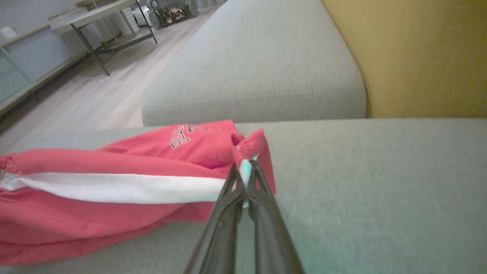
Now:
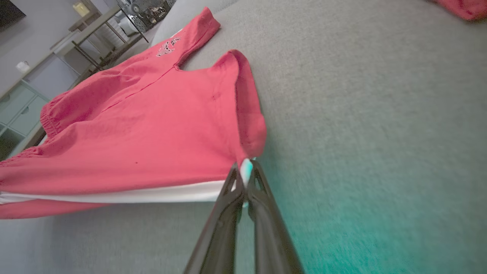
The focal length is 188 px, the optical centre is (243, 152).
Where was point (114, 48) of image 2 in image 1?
[119, 35]
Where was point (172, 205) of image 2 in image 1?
out of view
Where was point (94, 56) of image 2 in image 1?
[94, 41]
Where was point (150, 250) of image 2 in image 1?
out of view
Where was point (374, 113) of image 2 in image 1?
out of view
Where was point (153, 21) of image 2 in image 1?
[169, 21]
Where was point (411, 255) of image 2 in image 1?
out of view
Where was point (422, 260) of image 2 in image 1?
out of view
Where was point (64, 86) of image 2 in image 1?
[49, 65]
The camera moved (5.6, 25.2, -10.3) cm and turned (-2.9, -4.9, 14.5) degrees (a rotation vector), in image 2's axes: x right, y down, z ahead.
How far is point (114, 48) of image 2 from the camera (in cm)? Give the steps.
In image 1: (119, 35)
Lens distortion: small
Without the rotation = (119, 35) rotated by (2.9, 4.9, -14.5) degrees = (113, 61)
Disparity in y = 61 - 48 = 13 px
Pixels from centre = 61 - 152 = -91 px
Depth = (focal length × move down - pixels from centre × move ahead) / disparity = (188 × 25.2 - (-91) × (-10.3)) / 13 = (4737.6 - 937.3) / 13 = 3800.3 / 13 = 292.3 cm
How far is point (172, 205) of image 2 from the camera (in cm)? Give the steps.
In image 1: out of view, so can't triangulate
Estimated depth ≈ 14.6 cm
